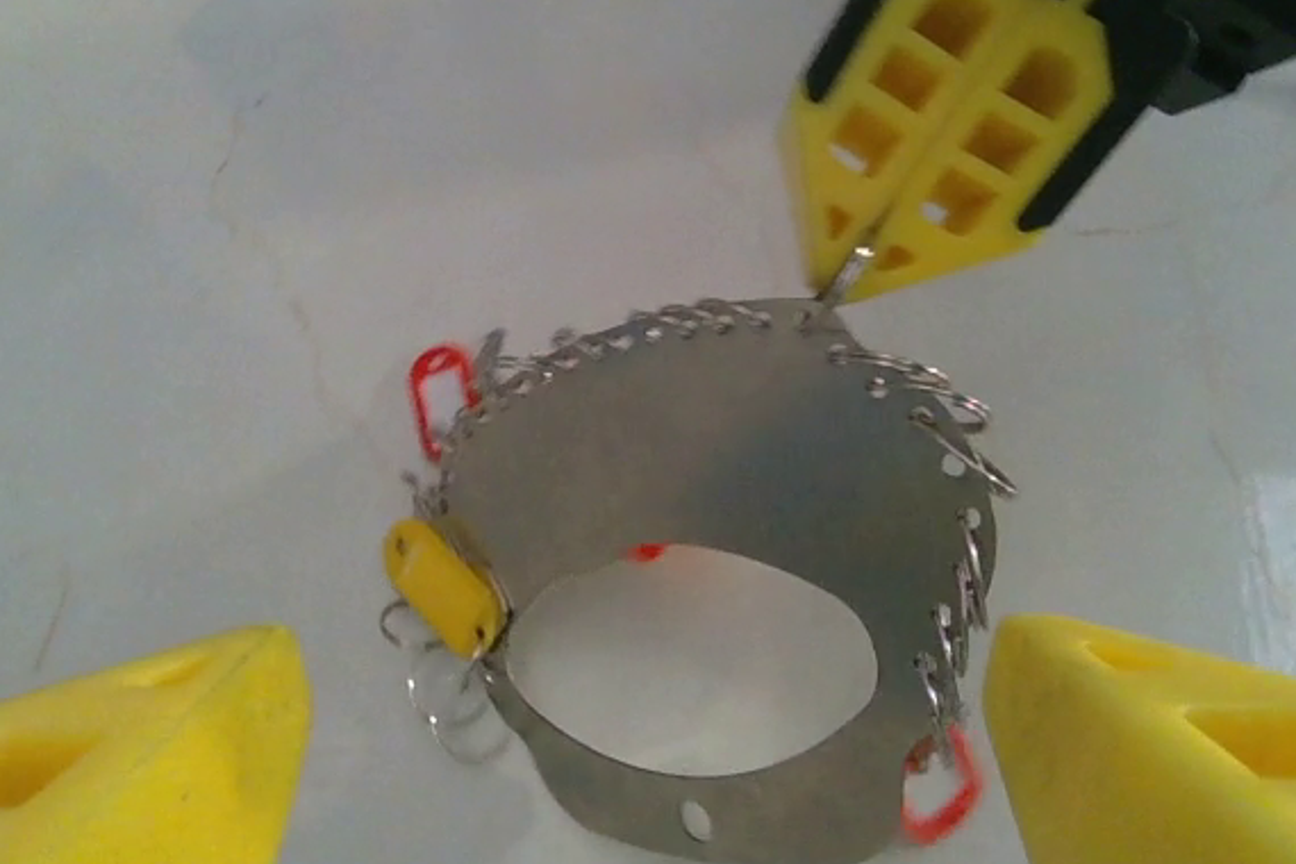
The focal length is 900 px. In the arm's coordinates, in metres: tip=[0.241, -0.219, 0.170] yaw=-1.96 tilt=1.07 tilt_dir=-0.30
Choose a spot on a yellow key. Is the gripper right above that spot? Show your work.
Yellow key: pixel (442, 578)
Spot straight below the gripper: (749, 823)
Gap right in the picture ≈ -0.080 m
Gap up in the picture ≈ 0.062 m
Picture right, in the arm's axes = (cos(yaw), sin(yaw)) = (cos(-1.96), sin(-1.96)) = (-0.379, -0.925)
Picture up, in the arm's axes = (-sin(yaw), cos(yaw)) = (0.925, -0.379)
Move = gap right × picture right + gap up × picture up = -0.080 × (-0.379, -0.925) + 0.062 × (0.925, -0.379) = (0.088, 0.051) m
Target = tip + move = (0.241, -0.219) + (0.088, 0.051) = (0.329, -0.168) m
Distance to move = √(0.088² + 0.051²) = 0.102 m
Lined up (within 0.02 m)? 0.102 ≥ 0.02, so no
